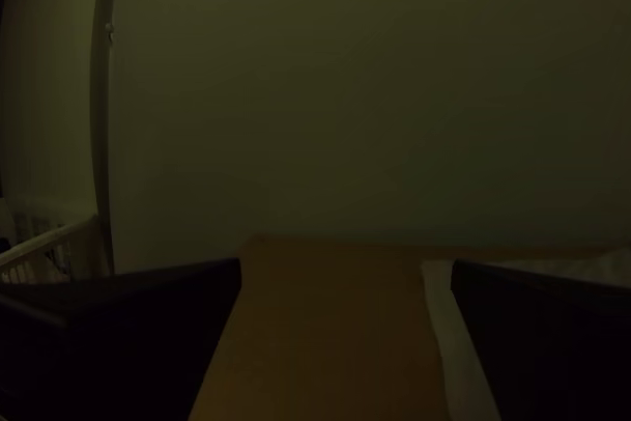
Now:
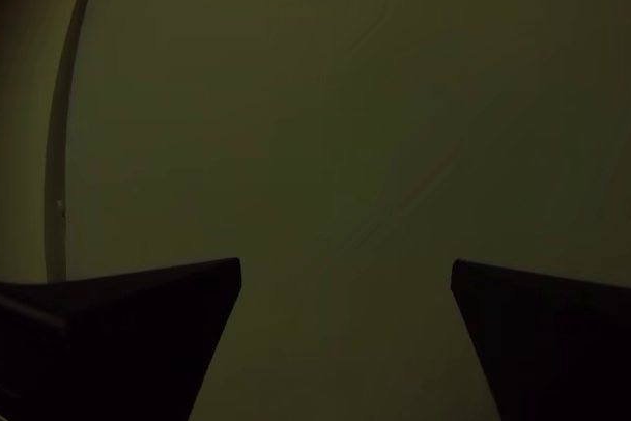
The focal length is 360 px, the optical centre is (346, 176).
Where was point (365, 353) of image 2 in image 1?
[376, 68]
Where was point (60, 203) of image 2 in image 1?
[108, 5]
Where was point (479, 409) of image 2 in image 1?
[484, 138]
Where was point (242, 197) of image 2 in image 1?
out of view
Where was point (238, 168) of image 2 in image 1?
out of view
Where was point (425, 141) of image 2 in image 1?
out of view
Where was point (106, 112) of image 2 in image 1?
out of view
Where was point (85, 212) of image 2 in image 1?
[133, 1]
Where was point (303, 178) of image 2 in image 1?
out of view
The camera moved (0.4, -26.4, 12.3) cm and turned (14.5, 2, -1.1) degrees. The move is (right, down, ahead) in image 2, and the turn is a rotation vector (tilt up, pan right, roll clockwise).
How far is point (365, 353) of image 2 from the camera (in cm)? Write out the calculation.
Match in image 1: (376, 68)
Lens distortion: too large to triangulate
Estimated depth ≈ 44.0 cm
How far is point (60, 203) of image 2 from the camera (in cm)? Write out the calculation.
Match in image 1: (108, 5)
Lens distortion: too large to triangulate
Estimated depth ≈ 48.8 cm
